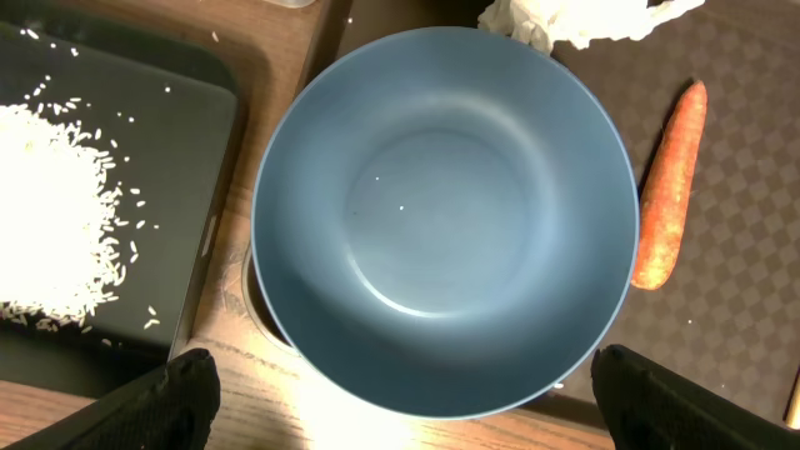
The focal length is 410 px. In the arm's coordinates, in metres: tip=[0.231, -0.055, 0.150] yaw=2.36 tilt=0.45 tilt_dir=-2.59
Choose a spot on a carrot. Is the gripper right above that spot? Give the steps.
Carrot: at (668, 188)
Where the gripper would land: (372, 274)
Gap right in the picture ≈ 0.178 m
Gap up in the picture ≈ 0.055 m
Picture right, in the arm's axes = (cos(yaw), sin(yaw)) = (cos(2.36), sin(2.36)) = (-0.710, 0.704)
Picture up, in the arm's axes = (-sin(yaw), cos(yaw)) = (-0.704, -0.710)
Move = gap right * picture right + gap up * picture up = 0.178 * (-0.710, 0.704) + 0.055 * (-0.704, -0.710) = (-0.165, 0.086) m
Target = tip + move = (0.231, -0.055) + (-0.165, 0.086) = (0.066, 0.031) m
Distance to move = sqrt((-0.165)^2 + 0.086^2) = 0.186 m
Lined up (within 0.02 m)? 0.186 >= 0.02, so no
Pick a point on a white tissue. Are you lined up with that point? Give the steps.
White tissue: at (540, 23)
Where the gripper would land: (372, 274)
Gap right in the picture ≈ 0.095 m
Gap up in the picture ≈ 0.150 m
Picture right, in the arm's axes = (cos(yaw), sin(yaw)) = (cos(2.36), sin(2.36)) = (-0.710, 0.704)
Picture up, in the arm's axes = (-sin(yaw), cos(yaw)) = (-0.704, -0.710)
Move = gap right * picture right + gap up * picture up = 0.095 * (-0.710, 0.704) + 0.150 * (-0.704, -0.710) = (-0.173, -0.040) m
Target = tip + move = (0.231, -0.055) + (-0.173, -0.040) = (0.058, -0.095) m
Distance to move = sqrt((-0.173)^2 + (-0.040)^2) = 0.178 m
Lined up (within 0.02 m)? 0.178 >= 0.02, so no
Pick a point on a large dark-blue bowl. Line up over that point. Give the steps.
Large dark-blue bowl: at (445, 210)
Where the gripper would land: (372, 274)
Gap right in the picture ≈ 0.045 m
Gap up in the picture ≈ 0.040 m
Picture right, in the arm's axes = (cos(yaw), sin(yaw)) = (cos(2.36), sin(2.36)) = (-0.710, 0.704)
Picture up, in the arm's axes = (-sin(yaw), cos(yaw)) = (-0.704, -0.710)
Move = gap right * picture right + gap up * picture up = 0.045 * (-0.710, 0.704) + 0.040 * (-0.704, -0.710) = (-0.060, 0.003) m
Target = tip + move = (0.231, -0.055) + (-0.060, 0.003) = (0.171, -0.052) m
Distance to move = sqrt((-0.060)^2 + 0.003^2) = 0.060 m
Lined up before the move (within 0.02 m)? 0.060 >= 0.02, so no
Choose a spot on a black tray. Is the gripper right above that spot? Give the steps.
Black tray: at (179, 138)
Where the gripper would land: (372, 274)
Gap right in the picture ≈ -0.114 m
Gap up in the picture ≈ 0.080 m
Picture right, in the arm's axes = (cos(yaw), sin(yaw)) = (cos(2.36), sin(2.36)) = (-0.710, 0.704)
Picture up, in the arm's axes = (-sin(yaw), cos(yaw)) = (-0.704, -0.710)
Move = gap right * picture right + gap up * picture up = -0.114 * (-0.710, 0.704) + 0.080 * (-0.704, -0.710) = (0.025, -0.137) m
Target = tip + move = (0.231, -0.055) + (0.025, -0.137) = (0.256, -0.192) m
Distance to move = sqrt(0.025^2 + (-0.137)^2) = 0.139 m
Lined up (within 0.02 m)? 0.139 >= 0.02, so no
